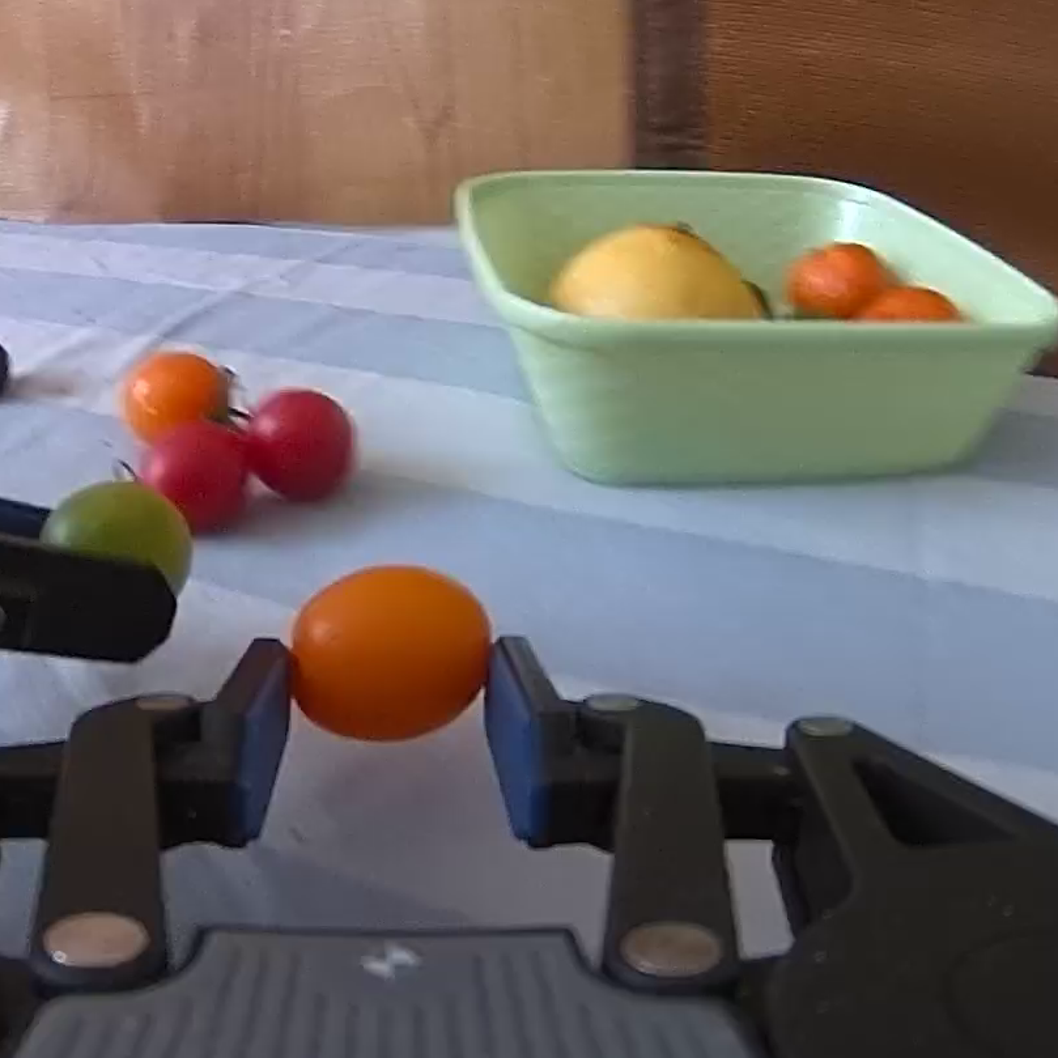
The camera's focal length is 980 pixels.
From the camera's view, can you rule out the yellow fruit at column 649, row 272 being to the left of the orange tomato at column 394, row 644?
=> yes
If a flash went off at the camera, which object would its light reach last, the yellow fruit at column 649, row 272 or the orange tomato at column 394, row 644?
=> the yellow fruit
Suppose the dark red round fruit at column 300, row 437 is pushed on its right side, camera view. Does it slide toward the yellow fruit at column 649, row 272?
=> no
Cropping away the lower part of the picture bit by bit, which of the dark red round fruit at column 300, row 437 or the yellow fruit at column 649, row 272 is the last to remain?
=> the yellow fruit
